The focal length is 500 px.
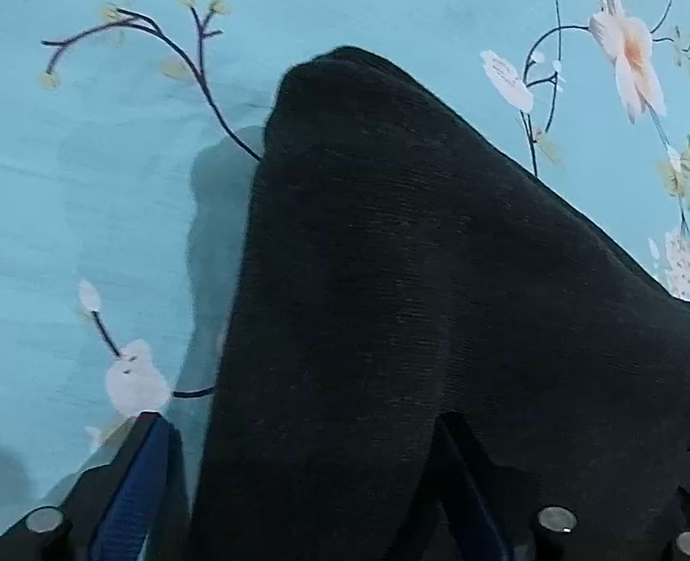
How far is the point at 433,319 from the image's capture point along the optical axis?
4.47 inches

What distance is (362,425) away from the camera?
0.343 ft

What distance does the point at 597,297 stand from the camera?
5.36 inches

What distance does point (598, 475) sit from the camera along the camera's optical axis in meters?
0.133

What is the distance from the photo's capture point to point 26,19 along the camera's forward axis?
4.64 inches

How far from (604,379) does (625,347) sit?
1.3 centimetres

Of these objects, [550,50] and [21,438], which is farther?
[550,50]

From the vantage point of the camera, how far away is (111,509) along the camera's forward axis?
0.075m

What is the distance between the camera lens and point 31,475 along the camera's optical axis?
0.099 m

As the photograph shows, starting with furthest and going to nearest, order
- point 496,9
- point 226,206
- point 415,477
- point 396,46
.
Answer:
1. point 496,9
2. point 396,46
3. point 226,206
4. point 415,477

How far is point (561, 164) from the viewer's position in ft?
0.747

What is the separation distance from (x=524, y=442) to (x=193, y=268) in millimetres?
103

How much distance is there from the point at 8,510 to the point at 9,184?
0.087 m

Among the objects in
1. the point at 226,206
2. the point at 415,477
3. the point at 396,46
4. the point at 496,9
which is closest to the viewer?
the point at 415,477

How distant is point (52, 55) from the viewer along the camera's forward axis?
0.122 meters

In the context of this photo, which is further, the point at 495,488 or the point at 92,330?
the point at 92,330

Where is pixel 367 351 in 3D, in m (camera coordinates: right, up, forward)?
(0.005, -0.015, 0.108)

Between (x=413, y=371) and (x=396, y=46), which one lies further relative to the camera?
(x=396, y=46)

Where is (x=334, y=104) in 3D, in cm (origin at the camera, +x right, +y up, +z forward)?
(-0.2, 4.5, 12.3)

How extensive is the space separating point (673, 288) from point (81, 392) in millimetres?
321

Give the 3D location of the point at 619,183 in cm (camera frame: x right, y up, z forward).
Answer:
(16.3, 5.7, 25.8)

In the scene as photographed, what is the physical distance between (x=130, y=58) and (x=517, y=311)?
5.36 inches
